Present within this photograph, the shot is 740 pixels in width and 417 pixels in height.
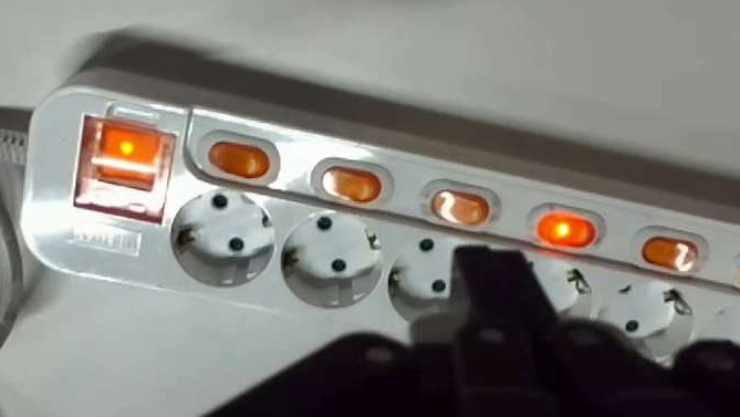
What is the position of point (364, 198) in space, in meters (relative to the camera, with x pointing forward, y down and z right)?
(0.304, -0.004, -0.002)

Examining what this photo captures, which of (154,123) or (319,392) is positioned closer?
(319,392)

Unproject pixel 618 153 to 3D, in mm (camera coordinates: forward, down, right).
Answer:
(341, -23, 103)

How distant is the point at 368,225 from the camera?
1.005 ft

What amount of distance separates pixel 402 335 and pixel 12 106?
0.181 m

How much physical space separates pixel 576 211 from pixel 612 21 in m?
0.078

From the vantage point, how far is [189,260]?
1.024 feet

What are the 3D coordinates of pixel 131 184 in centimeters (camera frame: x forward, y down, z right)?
(29.6, -0.9, -8.8)

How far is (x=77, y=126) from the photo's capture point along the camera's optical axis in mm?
286

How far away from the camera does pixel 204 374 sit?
0.367m

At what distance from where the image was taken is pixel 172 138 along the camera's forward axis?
29.1 centimetres

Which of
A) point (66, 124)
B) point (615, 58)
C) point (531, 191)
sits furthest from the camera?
point (615, 58)

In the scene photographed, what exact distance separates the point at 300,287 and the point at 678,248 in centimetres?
14.8

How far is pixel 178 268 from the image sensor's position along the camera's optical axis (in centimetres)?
30.6

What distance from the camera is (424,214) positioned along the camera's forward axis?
0.309m

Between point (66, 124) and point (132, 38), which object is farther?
point (132, 38)

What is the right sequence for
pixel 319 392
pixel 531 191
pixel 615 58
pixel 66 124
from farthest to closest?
pixel 615 58
pixel 531 191
pixel 66 124
pixel 319 392

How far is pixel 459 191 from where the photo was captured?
30.7 centimetres

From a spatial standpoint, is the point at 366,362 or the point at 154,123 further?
the point at 154,123

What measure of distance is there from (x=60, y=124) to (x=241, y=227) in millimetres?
78

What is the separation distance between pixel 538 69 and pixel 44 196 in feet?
0.643

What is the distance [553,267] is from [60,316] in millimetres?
212

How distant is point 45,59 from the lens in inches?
12.42
